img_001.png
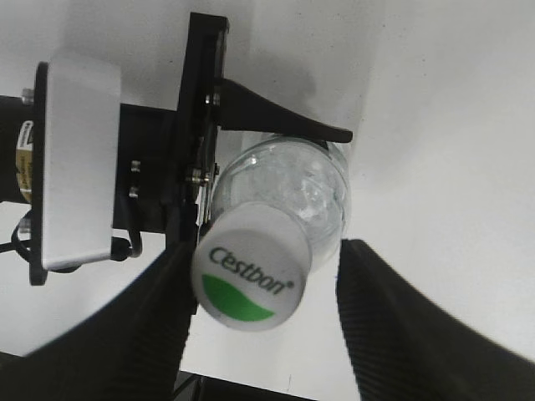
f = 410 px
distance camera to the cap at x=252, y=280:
108 millimetres.
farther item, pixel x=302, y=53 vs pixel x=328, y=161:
Pixel x=302, y=53.
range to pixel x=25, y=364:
65 millimetres.
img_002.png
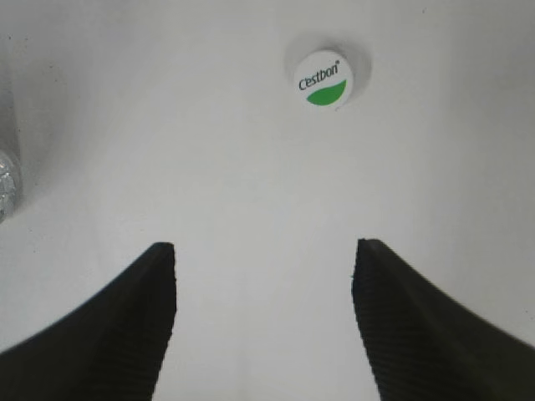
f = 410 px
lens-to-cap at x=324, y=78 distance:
206 millimetres.
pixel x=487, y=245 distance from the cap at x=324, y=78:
125 millimetres.
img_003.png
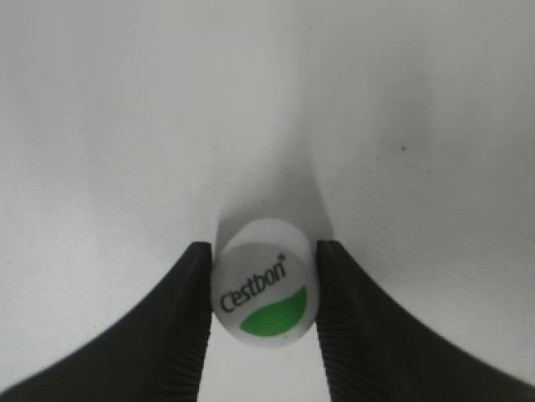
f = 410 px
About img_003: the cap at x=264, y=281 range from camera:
108 millimetres.
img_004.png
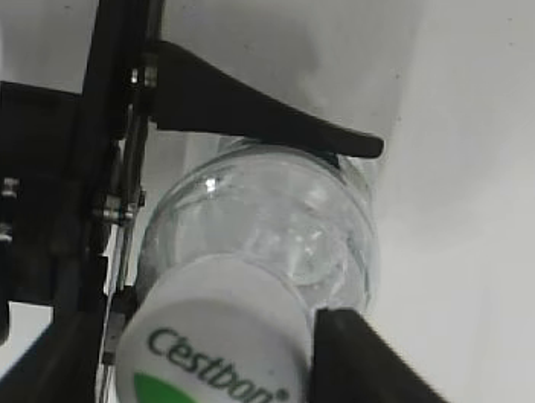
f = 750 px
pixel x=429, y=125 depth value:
279 millimetres.
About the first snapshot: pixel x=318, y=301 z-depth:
311 millimetres.
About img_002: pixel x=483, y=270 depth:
226 millimetres.
